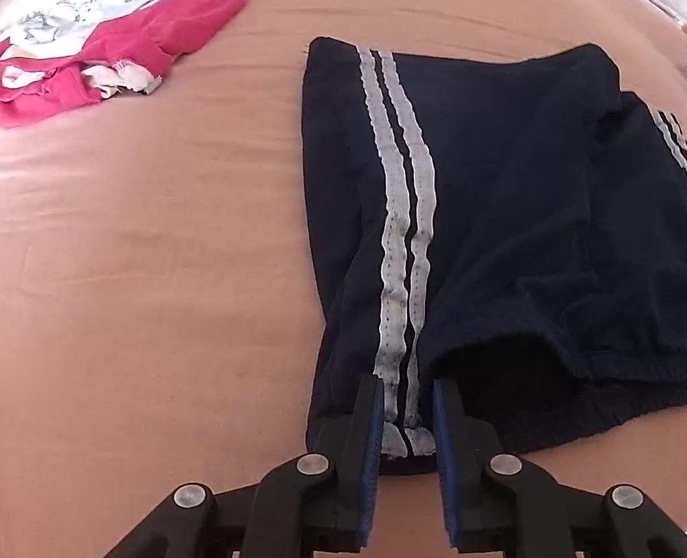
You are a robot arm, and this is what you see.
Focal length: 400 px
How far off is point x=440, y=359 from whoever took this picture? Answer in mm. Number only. 125
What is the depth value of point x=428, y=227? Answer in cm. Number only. 15.9
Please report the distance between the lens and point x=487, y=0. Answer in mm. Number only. 314
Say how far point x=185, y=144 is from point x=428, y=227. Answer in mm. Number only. 132
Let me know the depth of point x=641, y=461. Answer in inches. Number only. 4.7
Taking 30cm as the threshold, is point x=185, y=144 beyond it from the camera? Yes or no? No.
